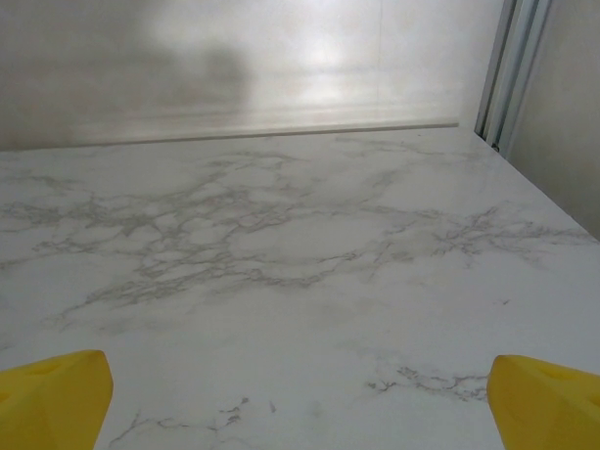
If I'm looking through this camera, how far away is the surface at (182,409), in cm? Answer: Approximately 19cm.
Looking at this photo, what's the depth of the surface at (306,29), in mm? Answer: Approximately 424mm.
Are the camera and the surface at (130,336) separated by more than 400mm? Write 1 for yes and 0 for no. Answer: 0
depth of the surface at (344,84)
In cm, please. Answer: Approximately 46cm.
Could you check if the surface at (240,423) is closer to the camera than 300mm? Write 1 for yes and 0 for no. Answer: 1
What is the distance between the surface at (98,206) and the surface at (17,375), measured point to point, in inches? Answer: Approximately 12in.
